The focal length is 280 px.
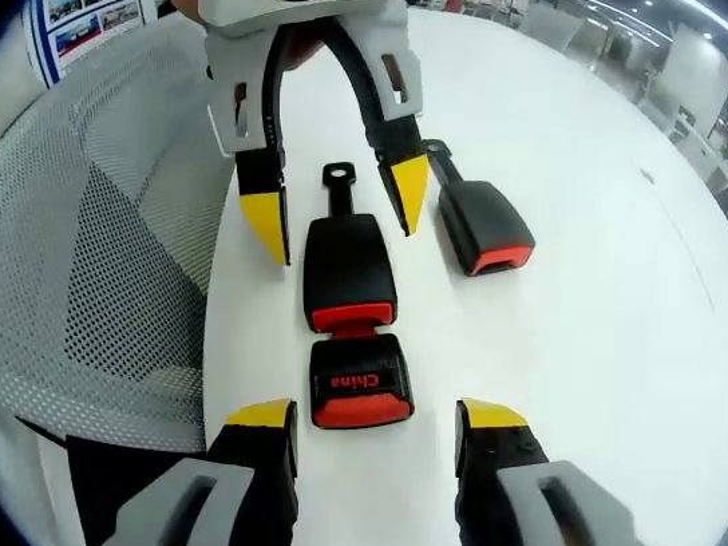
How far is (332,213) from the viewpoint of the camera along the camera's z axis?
21.6 cm

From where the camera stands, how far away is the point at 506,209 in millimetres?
189

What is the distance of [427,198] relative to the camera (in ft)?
0.778

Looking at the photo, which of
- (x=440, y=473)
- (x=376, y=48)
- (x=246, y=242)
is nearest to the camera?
(x=376, y=48)

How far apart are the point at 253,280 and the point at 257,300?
1.7cm

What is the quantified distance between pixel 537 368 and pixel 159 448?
24.5 centimetres

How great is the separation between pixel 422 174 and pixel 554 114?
1.489 ft

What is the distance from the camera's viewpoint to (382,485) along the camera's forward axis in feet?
0.408

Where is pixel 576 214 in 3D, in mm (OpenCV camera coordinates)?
(231, -67, 242)

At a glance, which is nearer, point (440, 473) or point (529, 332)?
point (440, 473)

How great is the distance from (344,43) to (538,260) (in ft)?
0.693

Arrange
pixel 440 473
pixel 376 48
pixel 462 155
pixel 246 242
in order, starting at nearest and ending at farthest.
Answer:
pixel 376 48, pixel 440 473, pixel 246 242, pixel 462 155

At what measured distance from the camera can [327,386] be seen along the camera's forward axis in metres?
0.129

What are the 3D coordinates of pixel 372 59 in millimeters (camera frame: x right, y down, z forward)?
(4, -101, 106)

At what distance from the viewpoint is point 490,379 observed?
0.157 m

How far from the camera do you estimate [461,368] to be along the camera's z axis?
16.1 cm

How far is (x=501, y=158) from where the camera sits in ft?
0.928

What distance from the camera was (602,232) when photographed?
0.232m

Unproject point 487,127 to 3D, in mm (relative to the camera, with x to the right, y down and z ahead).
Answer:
(165, -197, 320)

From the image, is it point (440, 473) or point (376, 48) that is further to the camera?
point (440, 473)

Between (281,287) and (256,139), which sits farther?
(281,287)

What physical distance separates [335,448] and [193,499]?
10.7cm

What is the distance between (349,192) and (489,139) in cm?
20.9
